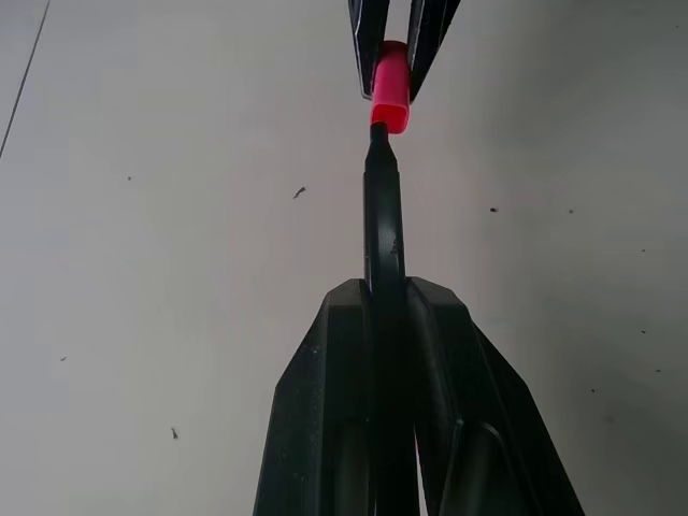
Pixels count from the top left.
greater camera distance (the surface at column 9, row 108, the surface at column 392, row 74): The surface at column 9, row 108.
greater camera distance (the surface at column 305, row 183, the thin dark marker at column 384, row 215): The surface at column 305, row 183.
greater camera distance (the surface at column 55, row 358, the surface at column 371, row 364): The surface at column 55, row 358.
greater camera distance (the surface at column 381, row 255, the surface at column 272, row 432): The surface at column 381, row 255.
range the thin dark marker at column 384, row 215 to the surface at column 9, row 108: 23.7 cm.
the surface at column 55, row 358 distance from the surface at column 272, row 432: 13.7 cm.
